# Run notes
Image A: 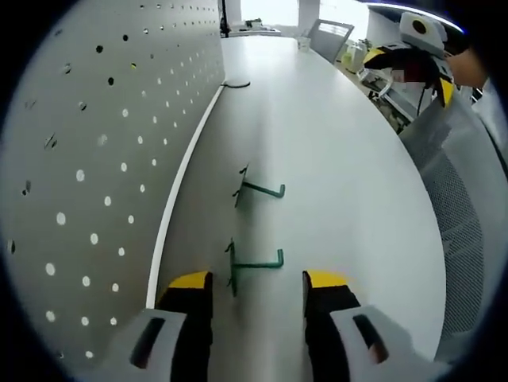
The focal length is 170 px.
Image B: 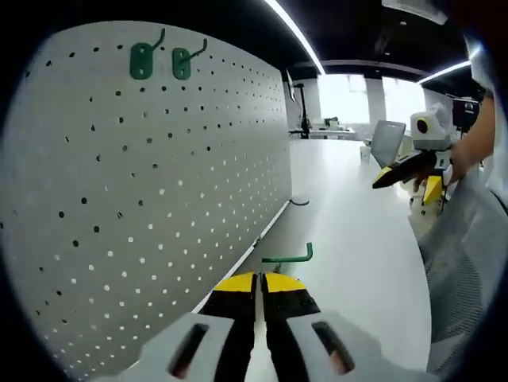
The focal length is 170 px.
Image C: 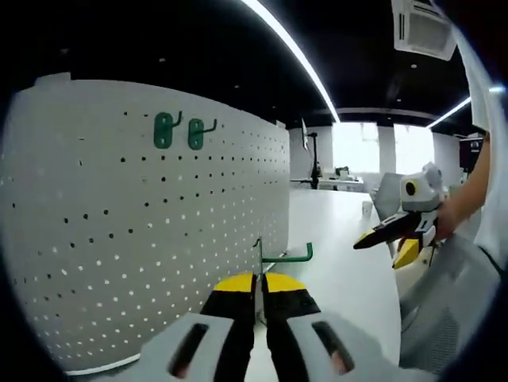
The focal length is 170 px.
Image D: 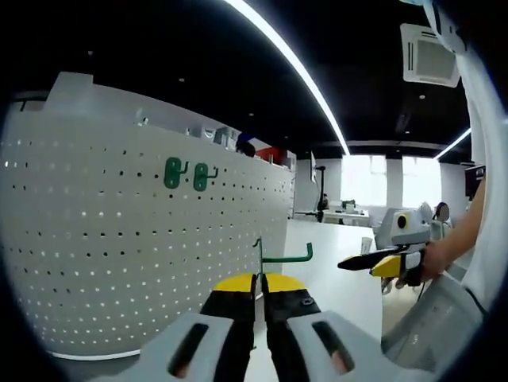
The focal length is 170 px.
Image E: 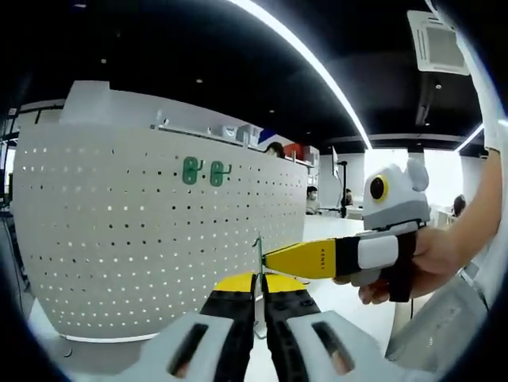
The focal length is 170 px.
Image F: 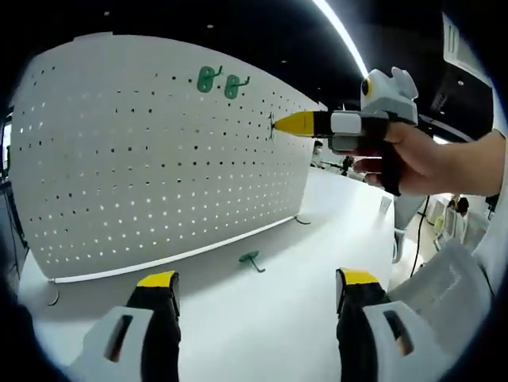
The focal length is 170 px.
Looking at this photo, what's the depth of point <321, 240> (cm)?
43.0 cm
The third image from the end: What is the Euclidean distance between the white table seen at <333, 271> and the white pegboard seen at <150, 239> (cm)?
65.9 cm
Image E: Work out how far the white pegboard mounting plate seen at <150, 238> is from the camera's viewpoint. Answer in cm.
21.1 cm
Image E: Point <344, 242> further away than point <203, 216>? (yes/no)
no
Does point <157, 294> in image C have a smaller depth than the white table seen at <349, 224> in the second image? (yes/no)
yes
